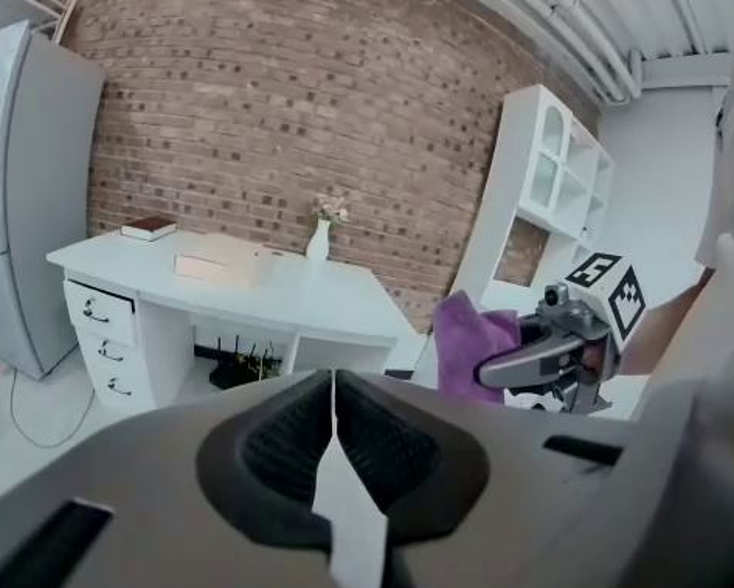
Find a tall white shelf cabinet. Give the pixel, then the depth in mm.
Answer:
(545, 196), 1106 mm

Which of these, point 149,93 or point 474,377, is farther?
point 149,93

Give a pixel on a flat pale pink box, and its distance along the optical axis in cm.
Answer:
[218,266], 62.7 cm

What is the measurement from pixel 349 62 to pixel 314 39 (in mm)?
216

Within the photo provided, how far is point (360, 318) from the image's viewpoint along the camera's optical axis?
29.75 inches

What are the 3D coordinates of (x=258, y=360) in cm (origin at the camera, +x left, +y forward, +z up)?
(65.1, 134.7, -42.5)

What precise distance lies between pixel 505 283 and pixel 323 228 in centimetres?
136.5

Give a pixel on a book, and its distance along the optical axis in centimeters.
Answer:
(148,230), 71.1 centimeters

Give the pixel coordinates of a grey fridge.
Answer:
(17, 213)

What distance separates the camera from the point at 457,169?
1.228 meters

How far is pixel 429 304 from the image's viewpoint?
62.18 inches

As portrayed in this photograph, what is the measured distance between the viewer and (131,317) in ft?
1.793

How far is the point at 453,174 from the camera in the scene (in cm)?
123.6

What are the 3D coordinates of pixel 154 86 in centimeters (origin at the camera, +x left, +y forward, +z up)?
(100.8, 58.9, 98.4)

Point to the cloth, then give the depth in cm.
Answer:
(469, 340), 22.5 cm

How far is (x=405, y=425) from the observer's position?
7.1 centimetres

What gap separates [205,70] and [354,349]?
149.8 centimetres

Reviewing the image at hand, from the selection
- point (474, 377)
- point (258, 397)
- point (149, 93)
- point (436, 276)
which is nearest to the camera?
point (258, 397)

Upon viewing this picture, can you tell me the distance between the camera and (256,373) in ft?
4.316

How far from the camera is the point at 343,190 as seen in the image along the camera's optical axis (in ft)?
3.642

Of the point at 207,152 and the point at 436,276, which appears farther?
the point at 436,276
